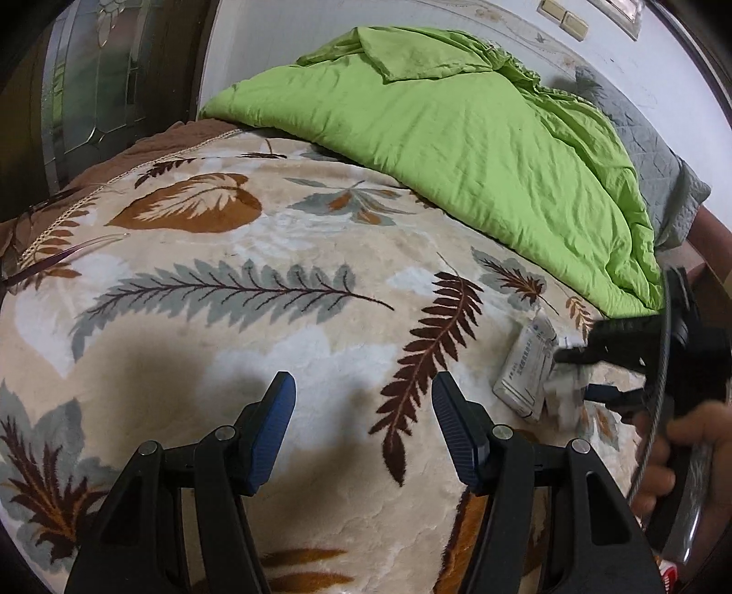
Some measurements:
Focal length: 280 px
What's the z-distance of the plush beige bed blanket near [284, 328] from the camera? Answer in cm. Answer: It's 18cm away.
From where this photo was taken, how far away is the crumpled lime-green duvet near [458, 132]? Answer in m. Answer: Close to 0.40m.
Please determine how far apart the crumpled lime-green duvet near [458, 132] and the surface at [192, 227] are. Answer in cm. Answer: 43cm or so.
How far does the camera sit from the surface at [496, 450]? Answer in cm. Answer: Its depth is about 7cm.
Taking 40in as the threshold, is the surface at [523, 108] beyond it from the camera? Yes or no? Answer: No.
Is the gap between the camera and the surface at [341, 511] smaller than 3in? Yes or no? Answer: No.
